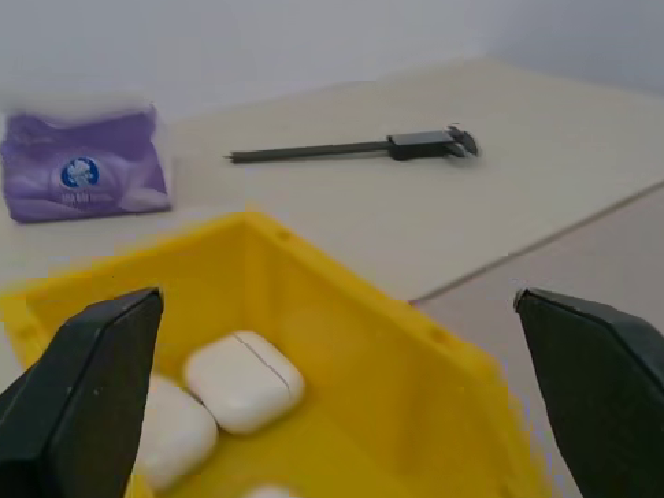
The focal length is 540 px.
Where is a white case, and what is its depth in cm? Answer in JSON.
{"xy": [245, 379], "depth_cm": 23.2}
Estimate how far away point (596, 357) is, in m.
0.08
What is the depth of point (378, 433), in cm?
21.1
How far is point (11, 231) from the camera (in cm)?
38.4
